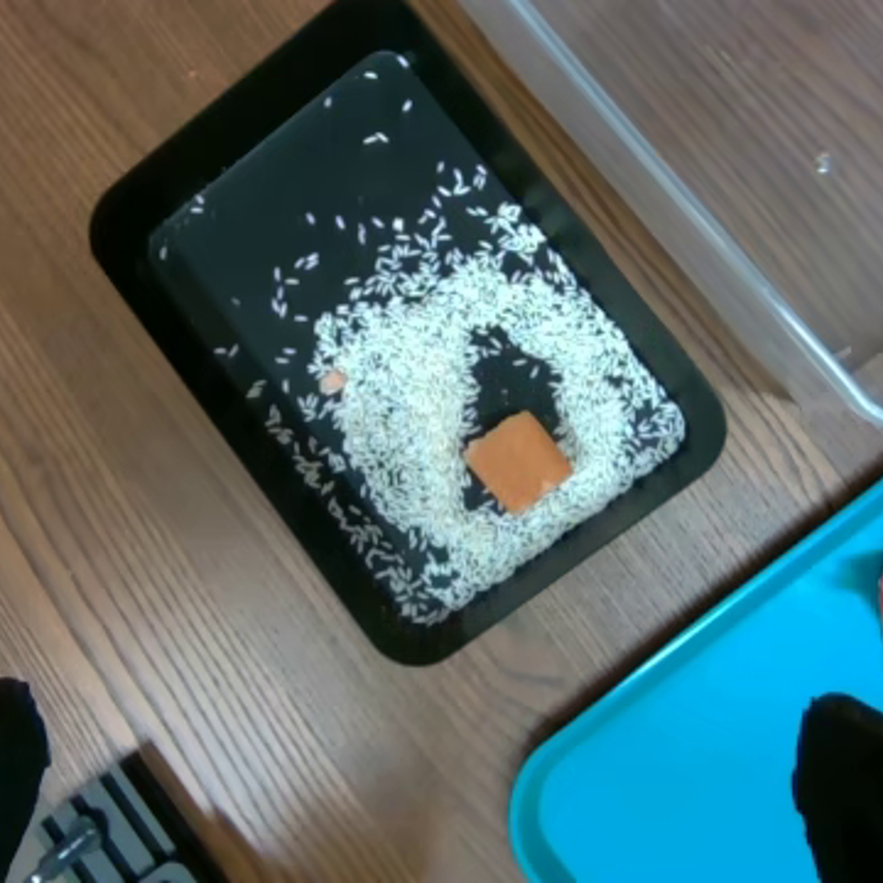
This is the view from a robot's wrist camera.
Q: How far should the end effector advance along its axis to be level with the teal plastic serving tray at <651, 795> (inches)? Answer in a sentence.
A: The gripper's remaining advance to be level with the teal plastic serving tray at <651, 795> is 8 inches.
Q: Does aligning the hand with the teal plastic serving tray at <651, 795> involve moving right? Answer yes or no.
A: yes
Q: Which vertical way does the arm shift, in its camera's picture, to aim straight at the teal plastic serving tray at <651, 795>? Answer in a sentence.
A: Pointing the TCP at the teal plastic serving tray at <651, 795> means moving it in the image down.
